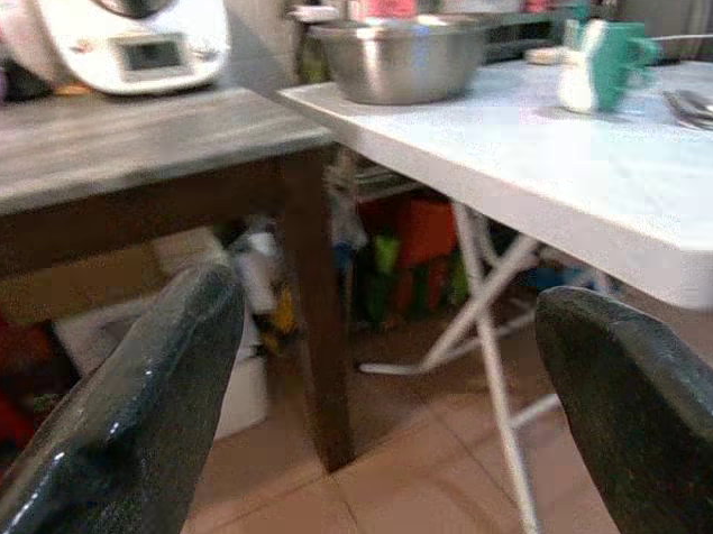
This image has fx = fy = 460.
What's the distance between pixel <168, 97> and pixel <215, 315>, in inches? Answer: Measured point to point, pixel <168, 97> and pixel <215, 315> are 34.5 in apart.
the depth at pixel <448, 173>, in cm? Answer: Pixel <448, 173> lies at roughly 46.4 cm from the camera.
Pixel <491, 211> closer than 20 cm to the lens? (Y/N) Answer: N
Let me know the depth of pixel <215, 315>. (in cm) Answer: Pixel <215, 315> appears at a camera distance of 8.0 cm.
